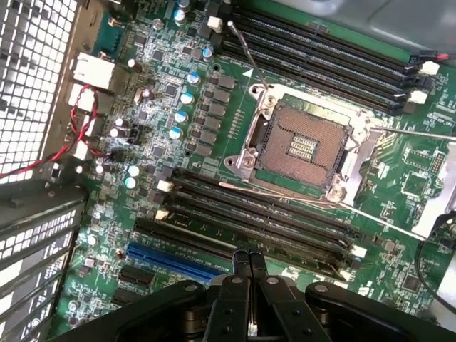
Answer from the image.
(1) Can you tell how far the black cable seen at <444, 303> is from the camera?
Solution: ~8.7 inches
